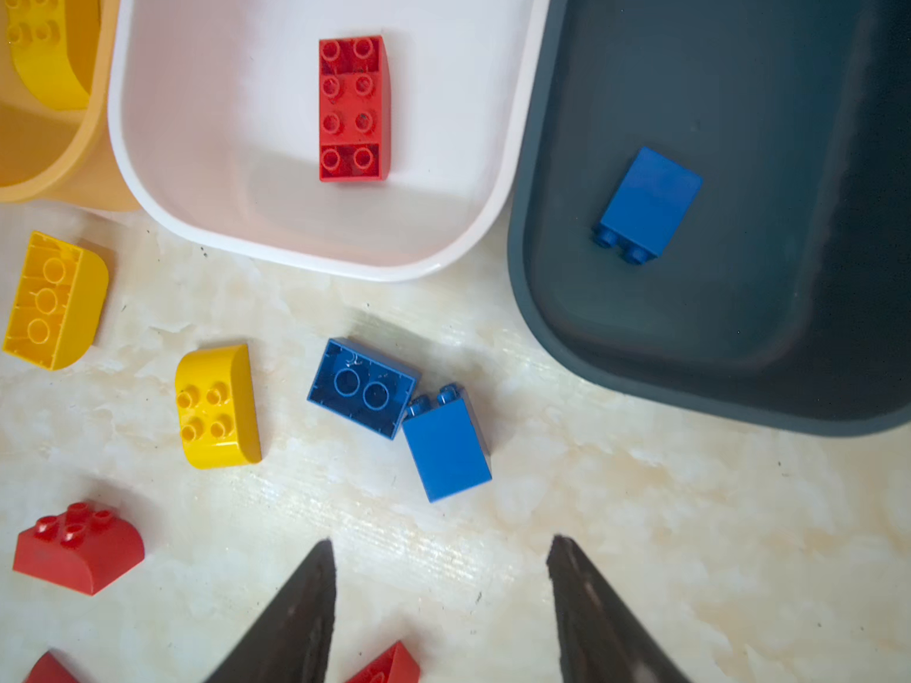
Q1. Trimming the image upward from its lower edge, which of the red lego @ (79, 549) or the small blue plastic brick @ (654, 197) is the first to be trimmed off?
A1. the red lego

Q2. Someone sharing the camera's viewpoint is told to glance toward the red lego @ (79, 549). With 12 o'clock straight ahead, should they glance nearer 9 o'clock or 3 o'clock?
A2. 9 o'clock

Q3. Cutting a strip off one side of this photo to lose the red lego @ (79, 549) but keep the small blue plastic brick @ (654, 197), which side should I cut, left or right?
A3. left

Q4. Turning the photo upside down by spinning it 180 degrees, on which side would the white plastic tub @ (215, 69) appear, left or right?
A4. right

